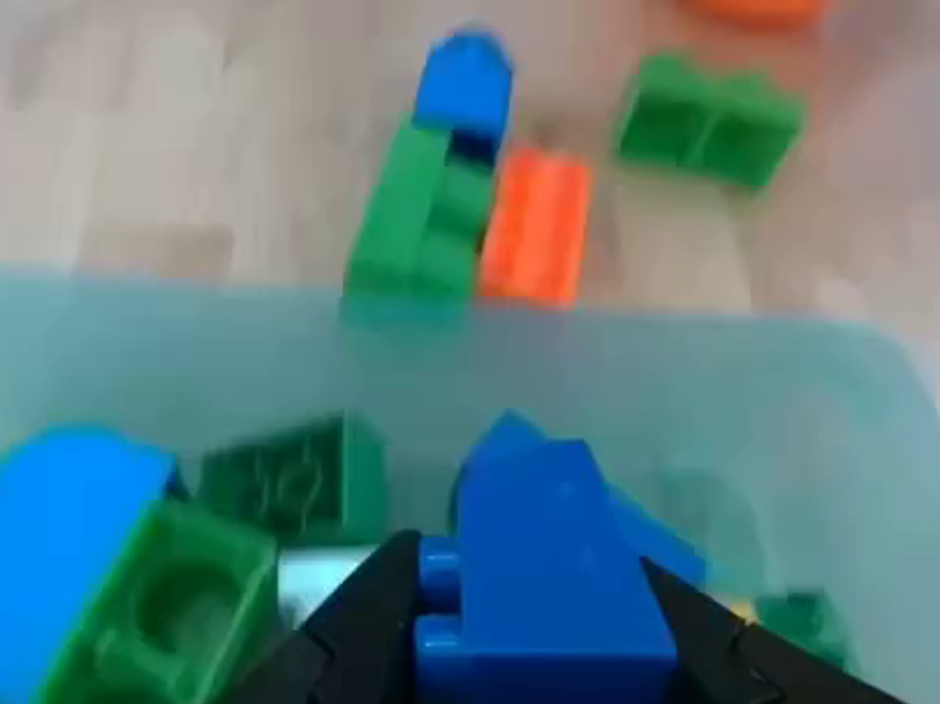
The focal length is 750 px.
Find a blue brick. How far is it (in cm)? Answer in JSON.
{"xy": [466, 72], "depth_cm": 26.4}
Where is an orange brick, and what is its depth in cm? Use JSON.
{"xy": [538, 221], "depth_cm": 24.8}
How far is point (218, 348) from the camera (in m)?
0.223
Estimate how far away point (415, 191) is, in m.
0.235
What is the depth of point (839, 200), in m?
0.303
